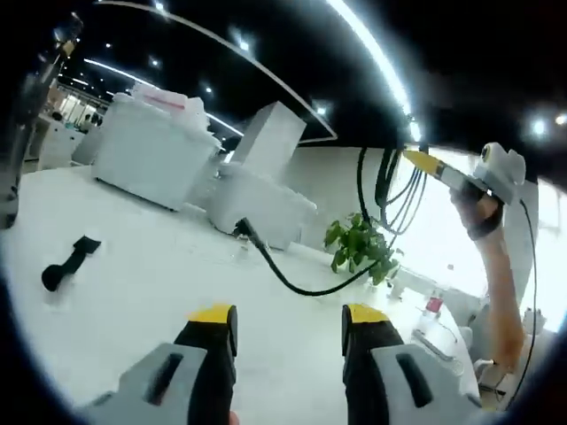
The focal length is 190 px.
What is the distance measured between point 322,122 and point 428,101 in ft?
6.230

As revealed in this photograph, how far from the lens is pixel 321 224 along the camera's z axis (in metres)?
3.210

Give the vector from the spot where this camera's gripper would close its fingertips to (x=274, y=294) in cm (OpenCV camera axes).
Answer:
(-2.7, 9.8, 20.5)

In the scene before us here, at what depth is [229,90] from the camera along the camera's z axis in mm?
3125

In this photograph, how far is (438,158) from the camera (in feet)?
6.584

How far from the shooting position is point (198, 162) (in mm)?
529

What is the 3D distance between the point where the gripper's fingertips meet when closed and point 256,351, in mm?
103

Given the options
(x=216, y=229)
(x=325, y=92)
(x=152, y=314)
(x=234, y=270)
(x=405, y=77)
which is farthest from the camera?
(x=325, y=92)

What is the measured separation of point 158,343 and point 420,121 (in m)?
3.071

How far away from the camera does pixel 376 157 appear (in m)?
2.871

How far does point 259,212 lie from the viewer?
0.671 metres

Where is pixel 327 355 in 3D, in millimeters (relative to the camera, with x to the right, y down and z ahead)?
(48, 181, 189)

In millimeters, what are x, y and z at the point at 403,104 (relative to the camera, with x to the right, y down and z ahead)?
(1261, -1239, 1519)

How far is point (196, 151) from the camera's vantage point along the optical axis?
0.509 m

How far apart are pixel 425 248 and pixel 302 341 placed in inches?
95.34

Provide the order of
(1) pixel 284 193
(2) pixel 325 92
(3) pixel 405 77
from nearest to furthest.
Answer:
(1) pixel 284 193
(3) pixel 405 77
(2) pixel 325 92

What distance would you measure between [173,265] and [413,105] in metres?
2.844

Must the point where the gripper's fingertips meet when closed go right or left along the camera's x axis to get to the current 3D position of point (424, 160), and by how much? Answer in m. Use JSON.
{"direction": "right", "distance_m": 0.184}

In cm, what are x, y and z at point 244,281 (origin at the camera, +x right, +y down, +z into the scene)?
(-8.5, 12.3, 33.0)

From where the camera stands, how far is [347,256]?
0.899 meters

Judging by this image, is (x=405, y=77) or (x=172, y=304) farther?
(x=405, y=77)

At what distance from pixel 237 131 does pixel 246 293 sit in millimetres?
5076

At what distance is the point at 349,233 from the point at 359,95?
2348 millimetres

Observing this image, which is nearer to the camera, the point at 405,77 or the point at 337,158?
the point at 405,77

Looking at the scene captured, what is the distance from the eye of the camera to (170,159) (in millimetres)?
470

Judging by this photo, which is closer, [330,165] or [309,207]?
[309,207]

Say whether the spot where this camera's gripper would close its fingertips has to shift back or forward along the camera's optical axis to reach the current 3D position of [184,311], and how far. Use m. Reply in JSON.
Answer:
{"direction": "forward", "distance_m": 0.038}
